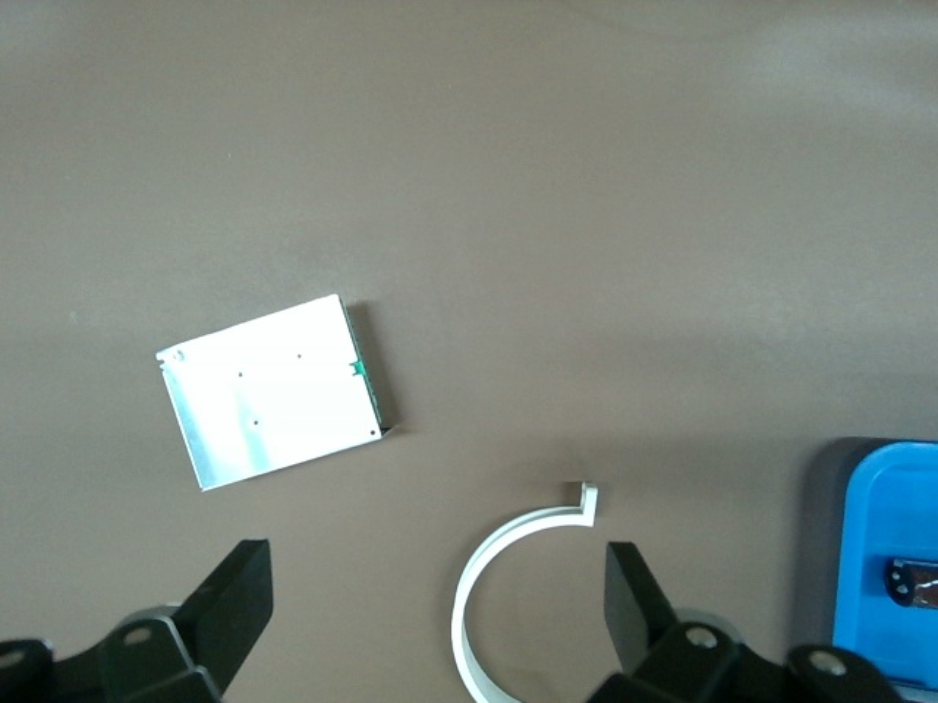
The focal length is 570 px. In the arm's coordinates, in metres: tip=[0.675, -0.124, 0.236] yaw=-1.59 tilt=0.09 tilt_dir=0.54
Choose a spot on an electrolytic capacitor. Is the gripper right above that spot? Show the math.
Electrolytic capacitor: at (910, 579)
Where the gripper would land: (476, 440)
Error right in the image ≈ 0.284 m
Error up in the image ≈ -0.090 m
Image right, in the arm's axes = (cos(yaw), sin(yaw)) = (cos(-1.59), sin(-1.59)) = (-0.019, -1.000)
Image up, in the arm's axes = (-sin(yaw), cos(yaw)) = (1.000, -0.019)
Move = error right × image right + error up × image up = 0.284 × (-0.019, -1.000) + (-0.090) × (1.000, -0.019) = (-0.095, -0.282) m
Target = tip + move = (0.675, -0.124) + (-0.095, -0.282) = (0.580, -0.406) m
Length of the move = √((-0.095)² + (-0.282)²) = 0.298 m
Lined up (within 0.02 m)? 0.298 ≥ 0.02, so no
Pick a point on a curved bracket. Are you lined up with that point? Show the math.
Curved bracket: at (564, 516)
Where the gripper would land: (476, 440)
Error right in the image ≈ 0.060 m
Error up in the image ≈ -0.047 m
Image right, in the arm's axes = (cos(yaw), sin(yaw)) = (cos(-1.59), sin(-1.59)) = (-0.019, -1.000)
Image up, in the arm's axes = (-sin(yaw), cos(yaw)) = (1.000, -0.019)
Move = error right × image right + error up × image up = 0.060 × (-0.019, -1.000) + (-0.047) × (1.000, -0.019) = (-0.048, -0.059) m
Target = tip + move = (0.675, -0.124) + (-0.048, -0.059) = (0.627, -0.183) m
Length of the move = √((-0.048)² + (-0.059)²) = 0.076 m
Lined up (within 0.02 m)? 0.076 ≥ 0.02, so no
